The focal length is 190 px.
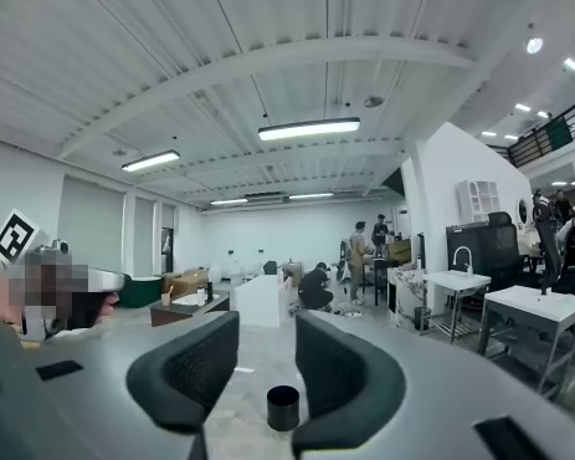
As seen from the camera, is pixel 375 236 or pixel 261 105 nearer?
pixel 261 105

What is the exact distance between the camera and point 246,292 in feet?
9.66

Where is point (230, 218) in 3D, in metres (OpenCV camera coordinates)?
(-1.654, -0.335, 5.257)

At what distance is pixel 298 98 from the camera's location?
189.0 centimetres

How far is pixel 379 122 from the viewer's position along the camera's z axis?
2.39 m

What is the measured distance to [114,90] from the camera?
119.6 centimetres

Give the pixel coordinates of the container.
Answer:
(281, 408)

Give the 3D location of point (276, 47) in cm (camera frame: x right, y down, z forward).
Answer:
(-5.8, -150.2, 115.8)

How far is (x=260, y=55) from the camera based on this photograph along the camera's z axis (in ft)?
3.88

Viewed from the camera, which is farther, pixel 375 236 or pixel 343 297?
pixel 375 236

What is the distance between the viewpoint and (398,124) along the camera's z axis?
2427mm

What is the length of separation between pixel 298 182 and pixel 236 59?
3518 millimetres

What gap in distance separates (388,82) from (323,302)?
3464 millimetres

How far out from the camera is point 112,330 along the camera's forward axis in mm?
1970

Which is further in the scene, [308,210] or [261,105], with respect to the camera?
[308,210]

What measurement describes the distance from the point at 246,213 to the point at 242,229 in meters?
0.48

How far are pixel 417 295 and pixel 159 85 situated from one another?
4.14 metres

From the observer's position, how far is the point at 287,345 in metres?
2.24
